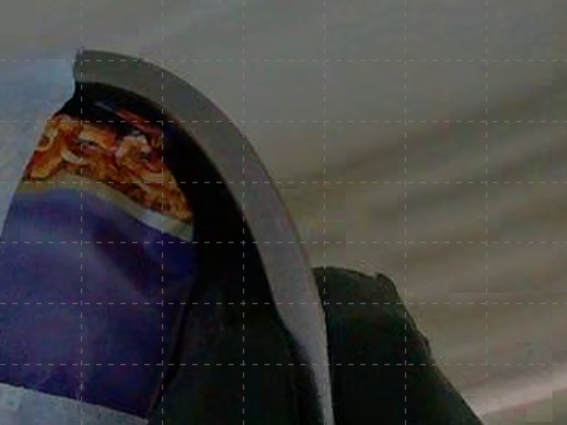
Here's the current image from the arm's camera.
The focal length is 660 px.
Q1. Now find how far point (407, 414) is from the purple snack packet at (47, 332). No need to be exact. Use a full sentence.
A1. The 3D distance between the purple snack packet at (47, 332) and point (407, 414) comes to 52 mm.

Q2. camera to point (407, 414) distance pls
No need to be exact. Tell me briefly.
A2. Looking through the camera, point (407, 414) is about 62 mm away.

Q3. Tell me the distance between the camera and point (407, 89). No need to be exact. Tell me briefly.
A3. Point (407, 89) has a depth from the camera of 362 mm.

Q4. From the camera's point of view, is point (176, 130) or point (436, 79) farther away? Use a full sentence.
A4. Of the two, point (436, 79) and point (176, 130), the farther is point (436, 79).

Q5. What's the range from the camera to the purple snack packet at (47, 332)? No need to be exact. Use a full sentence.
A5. As far as I can tell, the purple snack packet at (47, 332) is 88 mm from the camera.

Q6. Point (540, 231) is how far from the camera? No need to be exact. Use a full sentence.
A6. From where the picture was taken, point (540, 231) is about 342 mm away.

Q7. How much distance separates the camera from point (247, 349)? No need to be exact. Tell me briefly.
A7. Point (247, 349) has a depth from the camera of 67 mm.

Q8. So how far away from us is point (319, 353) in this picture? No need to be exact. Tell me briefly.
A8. Looking through the camera, point (319, 353) is about 70 mm away.

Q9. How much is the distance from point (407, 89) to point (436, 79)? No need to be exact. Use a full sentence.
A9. Measured in 3D, the distance from point (407, 89) to point (436, 79) is 16 mm.

